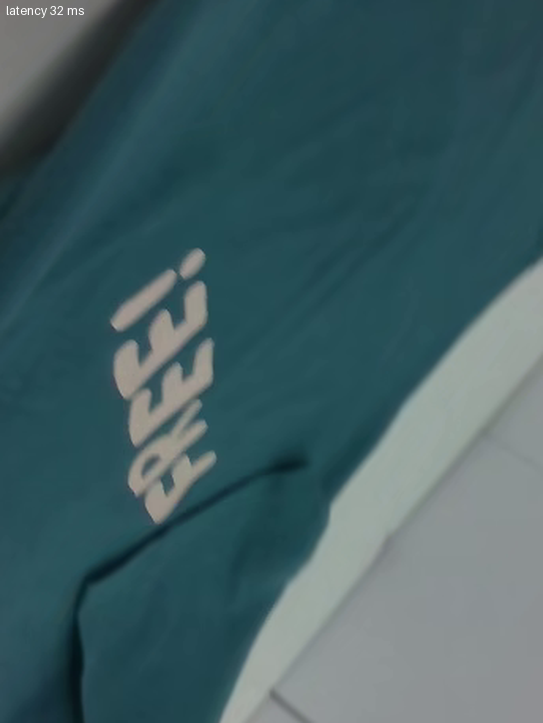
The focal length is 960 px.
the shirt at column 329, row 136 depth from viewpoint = 414 millimetres
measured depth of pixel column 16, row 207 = 271 millimetres
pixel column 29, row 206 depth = 271 millimetres
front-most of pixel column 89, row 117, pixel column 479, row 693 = pixel column 89, row 117
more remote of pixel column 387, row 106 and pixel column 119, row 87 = pixel column 387, row 106
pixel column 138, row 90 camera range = 283 millimetres
